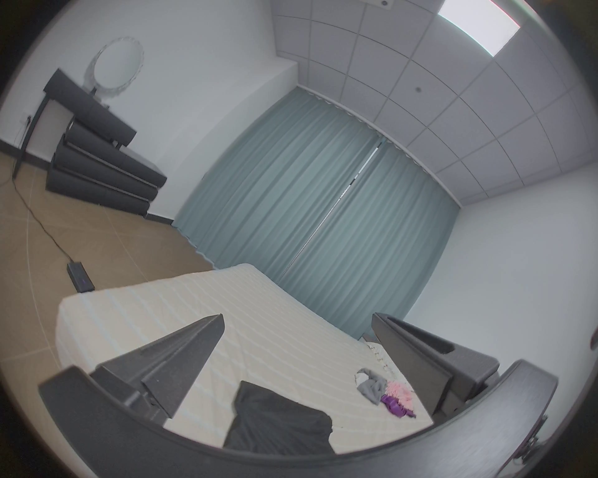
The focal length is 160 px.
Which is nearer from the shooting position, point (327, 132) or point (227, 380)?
point (227, 380)

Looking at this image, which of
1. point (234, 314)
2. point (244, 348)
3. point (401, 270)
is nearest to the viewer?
point (244, 348)

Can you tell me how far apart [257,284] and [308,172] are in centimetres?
146.7

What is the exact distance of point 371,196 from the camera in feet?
6.280

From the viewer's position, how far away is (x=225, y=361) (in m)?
0.382

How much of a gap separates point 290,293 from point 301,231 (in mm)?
742

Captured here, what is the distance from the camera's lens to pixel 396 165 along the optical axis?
1.954m

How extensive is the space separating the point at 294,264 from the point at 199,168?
1.712 metres

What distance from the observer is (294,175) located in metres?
1.934

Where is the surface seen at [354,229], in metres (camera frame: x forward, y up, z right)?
(1.885, 0.121, 0.671)

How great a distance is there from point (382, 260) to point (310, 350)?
59.38 inches

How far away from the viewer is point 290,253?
1871 mm

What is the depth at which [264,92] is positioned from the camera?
5.559ft

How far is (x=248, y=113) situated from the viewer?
1.770 metres

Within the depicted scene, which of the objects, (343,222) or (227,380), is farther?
(343,222)

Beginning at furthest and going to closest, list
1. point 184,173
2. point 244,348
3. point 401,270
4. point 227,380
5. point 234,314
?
point 401,270, point 184,173, point 234,314, point 244,348, point 227,380

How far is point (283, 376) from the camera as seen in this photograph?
1.548ft

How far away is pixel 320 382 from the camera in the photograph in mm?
545

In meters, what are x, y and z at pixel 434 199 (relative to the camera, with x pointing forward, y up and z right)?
(1.919, 0.598, 2.021)

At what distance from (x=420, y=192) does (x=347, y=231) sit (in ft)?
4.285

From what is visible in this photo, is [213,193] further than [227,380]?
Yes

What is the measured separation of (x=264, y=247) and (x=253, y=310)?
1.126 meters

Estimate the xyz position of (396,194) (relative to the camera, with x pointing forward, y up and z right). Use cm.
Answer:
(192.1, 60.2, 130.5)
